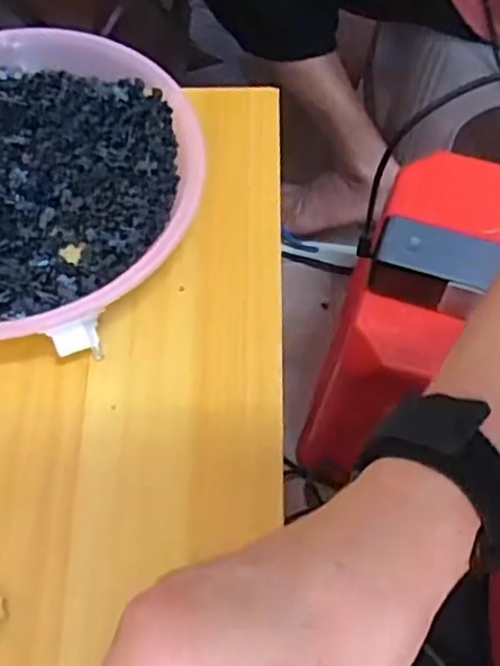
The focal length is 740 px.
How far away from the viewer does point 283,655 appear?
0.192 meters

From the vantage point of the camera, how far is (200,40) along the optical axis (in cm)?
113.8

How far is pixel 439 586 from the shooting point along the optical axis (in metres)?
0.197

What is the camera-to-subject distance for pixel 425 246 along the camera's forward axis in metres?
0.603

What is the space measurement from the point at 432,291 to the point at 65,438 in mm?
389

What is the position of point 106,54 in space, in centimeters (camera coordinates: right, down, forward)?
(-8.0, -15.7, 42.2)

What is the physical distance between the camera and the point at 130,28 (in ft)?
3.742

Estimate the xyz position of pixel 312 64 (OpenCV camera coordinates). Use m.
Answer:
(0.073, -0.306, 0.842)

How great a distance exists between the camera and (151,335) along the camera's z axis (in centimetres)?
37.7

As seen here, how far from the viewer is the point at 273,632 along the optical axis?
0.194 m

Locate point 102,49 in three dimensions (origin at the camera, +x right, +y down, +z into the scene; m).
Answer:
(-0.082, -0.160, 0.422)

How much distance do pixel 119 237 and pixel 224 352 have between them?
0.079m

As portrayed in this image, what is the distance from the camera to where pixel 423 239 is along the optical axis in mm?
605

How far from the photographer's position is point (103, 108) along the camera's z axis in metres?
0.419

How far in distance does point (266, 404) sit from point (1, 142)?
0.213 m

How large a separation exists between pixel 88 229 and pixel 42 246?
2.5 cm

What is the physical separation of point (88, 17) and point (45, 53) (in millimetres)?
775
